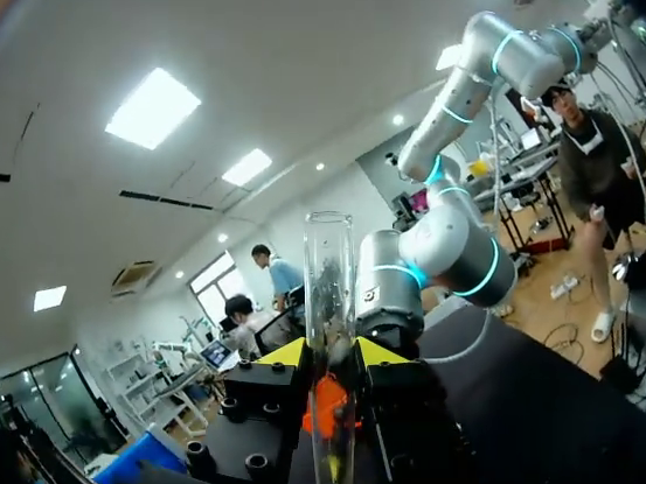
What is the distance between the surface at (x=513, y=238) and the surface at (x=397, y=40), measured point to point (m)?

2.52 m

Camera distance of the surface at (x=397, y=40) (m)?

2.03 m

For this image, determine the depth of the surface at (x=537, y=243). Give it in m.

1.71 m

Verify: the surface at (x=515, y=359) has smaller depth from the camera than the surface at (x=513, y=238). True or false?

True

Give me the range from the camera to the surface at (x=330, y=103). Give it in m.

2.78 m

